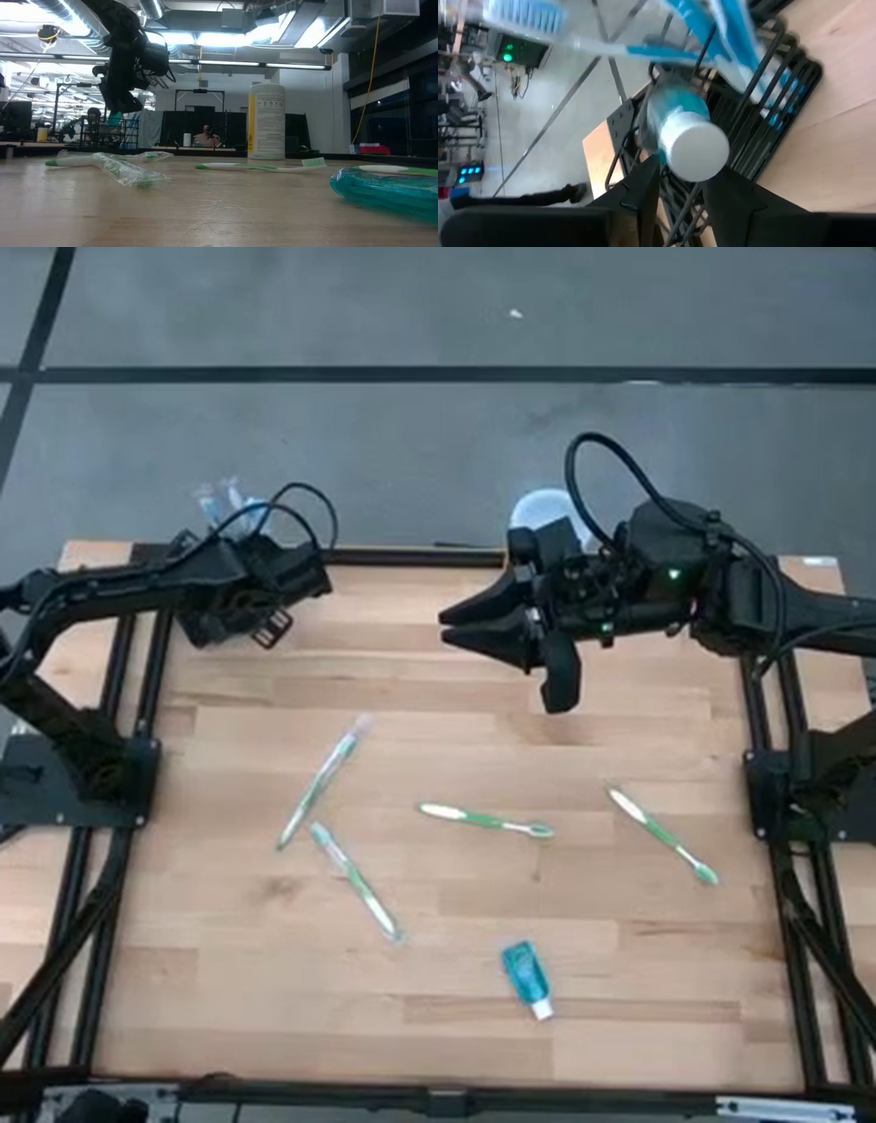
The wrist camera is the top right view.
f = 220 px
<question>Looking at this frame, how far are the fingertips from the white cap near x=694, y=148? In centimeters, please.</question>
<answer>3.7</answer>
